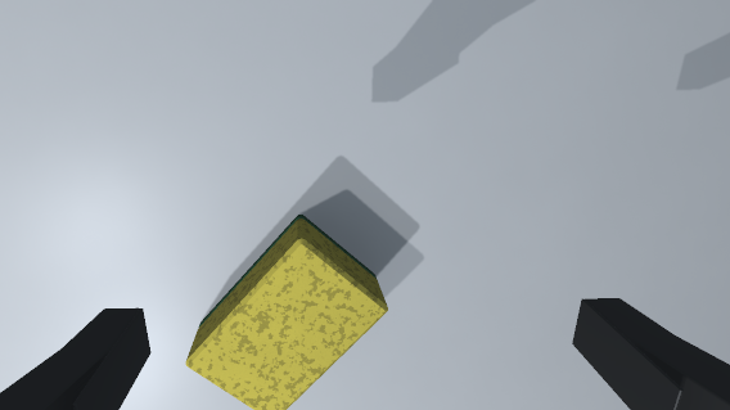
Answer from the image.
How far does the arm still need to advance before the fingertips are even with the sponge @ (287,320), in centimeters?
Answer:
Close to 8.9 centimeters.
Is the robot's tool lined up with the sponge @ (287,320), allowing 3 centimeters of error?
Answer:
no
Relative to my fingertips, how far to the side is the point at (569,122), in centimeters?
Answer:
11.8 centimeters to the right, roughly.
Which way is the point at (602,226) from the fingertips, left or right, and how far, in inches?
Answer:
My estimate is 5.8 inches to the right.
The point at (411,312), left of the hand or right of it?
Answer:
Right.
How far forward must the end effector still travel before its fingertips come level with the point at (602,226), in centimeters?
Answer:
About 13.7 centimeters, forward only.
